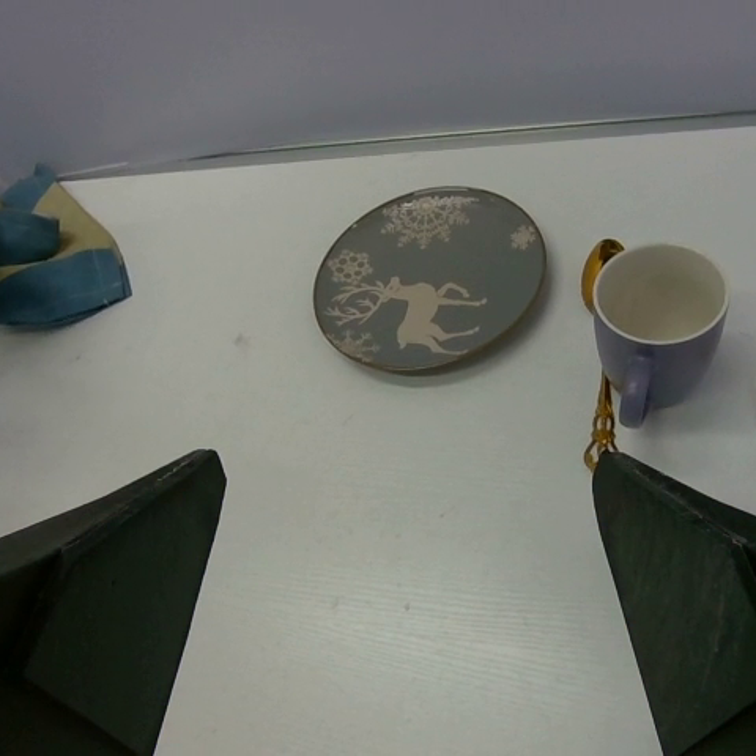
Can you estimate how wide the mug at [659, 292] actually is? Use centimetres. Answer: 7 centimetres.
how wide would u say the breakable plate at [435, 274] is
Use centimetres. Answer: 21 centimetres.
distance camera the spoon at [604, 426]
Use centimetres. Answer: 45 centimetres.
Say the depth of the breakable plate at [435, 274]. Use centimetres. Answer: 56 centimetres.
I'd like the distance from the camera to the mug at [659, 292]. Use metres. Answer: 0.41 metres.
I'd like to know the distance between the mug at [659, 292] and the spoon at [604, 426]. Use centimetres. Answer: 10 centimetres.
